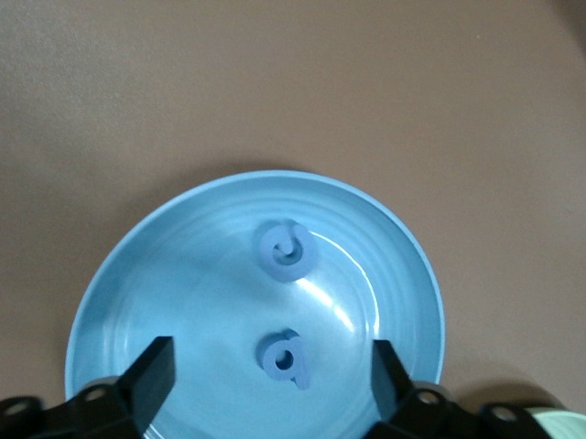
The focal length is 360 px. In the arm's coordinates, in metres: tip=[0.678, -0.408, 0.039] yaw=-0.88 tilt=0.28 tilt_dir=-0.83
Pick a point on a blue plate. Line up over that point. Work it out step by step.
Blue plate: at (186, 276)
Going straight down, the gripper lands at: (259, 328)
Offset right in the picture ≈ -0.038 m
Offset up in the picture ≈ 0.033 m
Picture right, in the arm's axes = (cos(yaw), sin(yaw)) = (cos(-0.88), sin(-0.88)) = (0.637, -0.771)
Picture up, in the arm's axes = (-sin(yaw), cos(yaw)) = (0.771, 0.637)
Move = offset right × picture right + offset up × picture up = -0.038 × (0.637, -0.771) + 0.033 × (0.771, 0.637) = (0.001, 0.050) m
Goal = tip + move = (0.678, -0.408) + (0.001, 0.050) = (0.679, -0.358) m
Length of the move = √(0.001² + 0.050²) = 0.050 m
Lined up already (within 0.02 m)? 0.050 ≥ 0.02, so no
